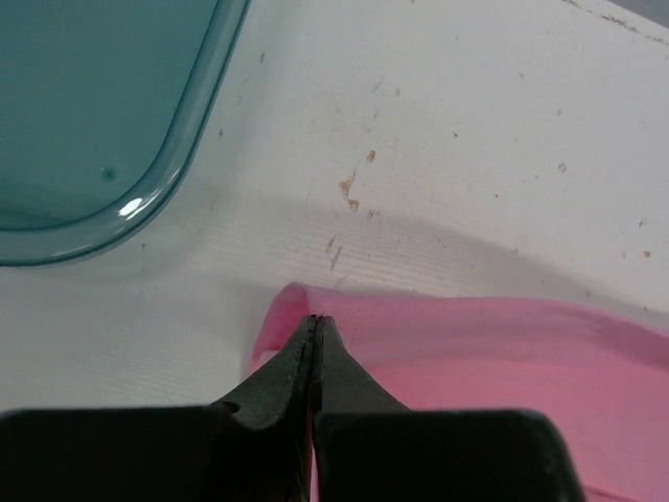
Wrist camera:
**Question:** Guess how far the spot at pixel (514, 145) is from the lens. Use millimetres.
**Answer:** 324

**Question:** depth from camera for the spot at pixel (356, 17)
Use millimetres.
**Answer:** 302

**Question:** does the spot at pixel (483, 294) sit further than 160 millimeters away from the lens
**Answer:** Yes.

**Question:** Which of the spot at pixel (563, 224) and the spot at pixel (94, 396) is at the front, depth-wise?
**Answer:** spot at pixel (94, 396)

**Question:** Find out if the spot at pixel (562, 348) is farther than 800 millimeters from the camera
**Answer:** No.

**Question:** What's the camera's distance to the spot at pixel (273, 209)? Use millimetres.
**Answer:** 280

